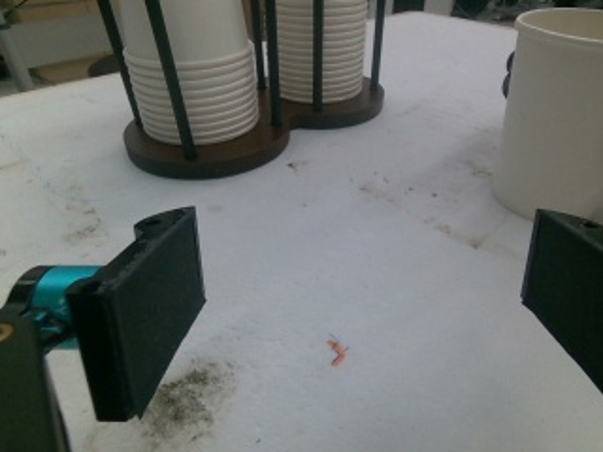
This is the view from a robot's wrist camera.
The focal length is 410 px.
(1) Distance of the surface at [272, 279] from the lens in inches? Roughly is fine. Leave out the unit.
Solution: 7
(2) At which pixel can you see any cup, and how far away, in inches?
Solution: [596, 113], 7in
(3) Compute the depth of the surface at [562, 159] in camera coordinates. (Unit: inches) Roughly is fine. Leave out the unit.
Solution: 7
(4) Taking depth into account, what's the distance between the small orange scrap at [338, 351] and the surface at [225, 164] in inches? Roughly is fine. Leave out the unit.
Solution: 5
